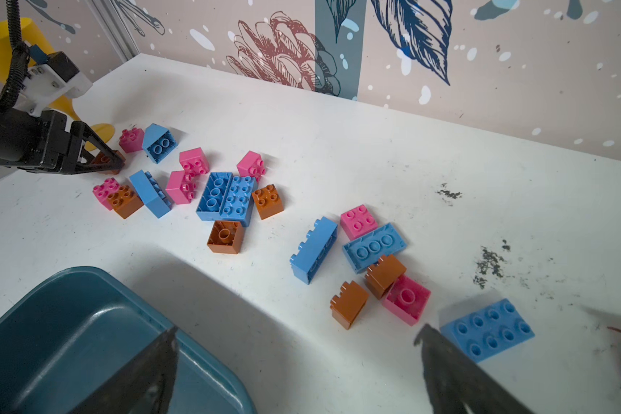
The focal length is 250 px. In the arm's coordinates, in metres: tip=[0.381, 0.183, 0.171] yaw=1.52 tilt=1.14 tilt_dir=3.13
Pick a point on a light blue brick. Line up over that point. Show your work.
Light blue brick: pixel (382, 242)
Spot straight below the gripper: (314, 378)
Offset right in the picture ≈ 0.084 m
Offset up in the picture ≈ 0.118 m
Picture right, in the arm's axes = (cos(yaw), sin(yaw)) = (cos(1.52), sin(1.52)) = (0.051, 0.999)
Picture up, in the arm's axes = (-sin(yaw), cos(yaw)) = (-0.999, 0.051)
Move = offset right * picture right + offset up * picture up = 0.084 * (0.051, 0.999) + 0.118 * (-0.999, 0.051) = (-0.114, 0.090) m
Target = tip + move = (0.381, 0.183) + (-0.114, 0.090) = (0.267, 0.273) m
Distance to move = sqrt((-0.114)^2 + 0.090^2) = 0.145 m
Lined up to begin with (within 0.02 m)? 0.145 >= 0.02, so no
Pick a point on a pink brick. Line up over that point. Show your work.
Pink brick: pixel (406, 299)
Spot straight below the gripper: (314, 378)
Offset right in the picture ≈ 0.093 m
Offset up in the picture ≈ 0.057 m
Picture right, in the arm's axes = (cos(yaw), sin(yaw)) = (cos(1.52), sin(1.52)) = (0.051, 0.999)
Picture up, in the arm's axes = (-sin(yaw), cos(yaw)) = (-0.999, 0.051)
Move = offset right * picture right + offset up * picture up = 0.093 * (0.051, 0.999) + 0.057 * (-0.999, 0.051) = (-0.052, 0.096) m
Target = tip + move = (0.381, 0.183) + (-0.052, 0.096) = (0.329, 0.279) m
Distance to move = sqrt((-0.052)^2 + 0.096^2) = 0.109 m
Lined up to begin with (within 0.02 m)? 0.109 >= 0.02, so no
